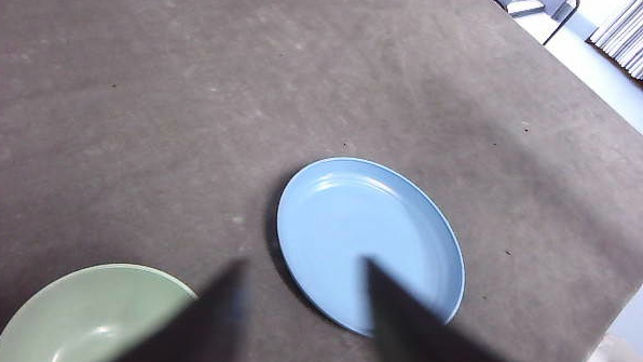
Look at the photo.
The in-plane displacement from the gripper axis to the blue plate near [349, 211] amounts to 4.5 centimetres to the right and 17.1 centimetres down.
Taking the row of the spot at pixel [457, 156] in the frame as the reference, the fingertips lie below it.
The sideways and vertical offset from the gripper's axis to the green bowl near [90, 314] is 15.6 centimetres to the left and 16.2 centimetres down.
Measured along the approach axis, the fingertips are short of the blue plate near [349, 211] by 36.4 centimetres.
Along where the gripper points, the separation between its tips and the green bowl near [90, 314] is 18.6 centimetres.
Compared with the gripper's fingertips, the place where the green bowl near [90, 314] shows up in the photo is lower.
